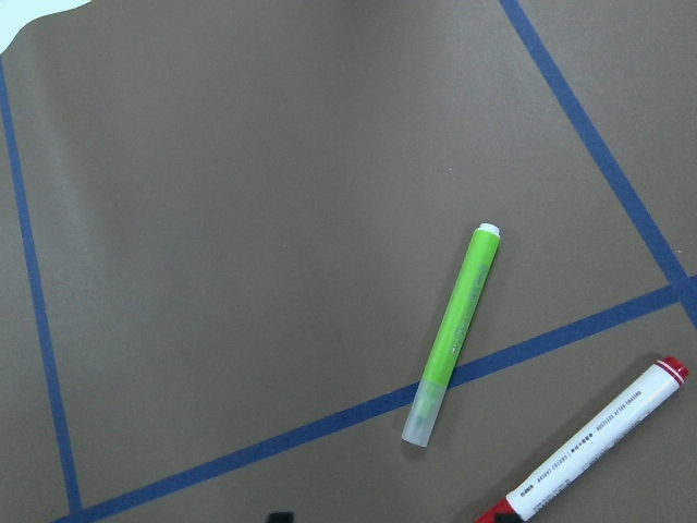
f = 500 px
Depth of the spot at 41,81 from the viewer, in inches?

approximately 17 in

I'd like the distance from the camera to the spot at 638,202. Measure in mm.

approximately 287 mm

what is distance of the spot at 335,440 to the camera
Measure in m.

approximately 0.30 m

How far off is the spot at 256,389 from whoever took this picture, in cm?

approximately 32 cm

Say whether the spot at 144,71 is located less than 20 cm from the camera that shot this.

no

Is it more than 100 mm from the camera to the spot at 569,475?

yes

